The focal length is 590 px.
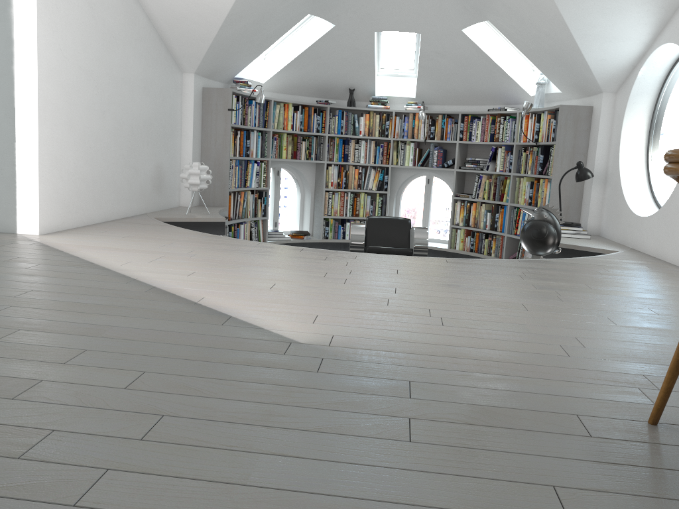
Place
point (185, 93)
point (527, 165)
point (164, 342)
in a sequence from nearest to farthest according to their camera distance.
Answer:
1. point (164, 342)
2. point (185, 93)
3. point (527, 165)

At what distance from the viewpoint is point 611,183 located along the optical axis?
598cm

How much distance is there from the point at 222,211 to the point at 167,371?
198 inches

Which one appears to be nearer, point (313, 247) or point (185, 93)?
point (185, 93)

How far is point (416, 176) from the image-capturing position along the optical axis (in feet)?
28.7

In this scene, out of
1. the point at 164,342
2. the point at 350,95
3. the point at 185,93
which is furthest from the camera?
the point at 350,95

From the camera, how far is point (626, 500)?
1.21 m

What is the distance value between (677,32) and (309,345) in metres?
4.37

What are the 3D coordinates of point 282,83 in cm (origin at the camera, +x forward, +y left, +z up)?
(787, 77, 205)

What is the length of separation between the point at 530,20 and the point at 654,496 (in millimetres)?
5158

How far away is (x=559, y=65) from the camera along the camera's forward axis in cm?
620

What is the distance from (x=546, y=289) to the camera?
3.27 meters

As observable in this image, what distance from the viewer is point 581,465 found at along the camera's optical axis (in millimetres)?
1347

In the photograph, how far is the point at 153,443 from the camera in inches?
52.4

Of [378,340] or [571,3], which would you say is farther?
[571,3]

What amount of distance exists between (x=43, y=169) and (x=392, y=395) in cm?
340

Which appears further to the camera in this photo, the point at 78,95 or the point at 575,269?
the point at 78,95

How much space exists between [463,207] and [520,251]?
1.12m

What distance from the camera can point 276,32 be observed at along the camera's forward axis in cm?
659

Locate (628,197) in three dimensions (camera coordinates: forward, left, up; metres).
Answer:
(5.58, -2.74, 0.38)

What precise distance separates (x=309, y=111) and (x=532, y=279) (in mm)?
5147

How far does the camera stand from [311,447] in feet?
4.45

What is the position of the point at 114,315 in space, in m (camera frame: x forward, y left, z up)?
(2.30, 0.88, -0.31)
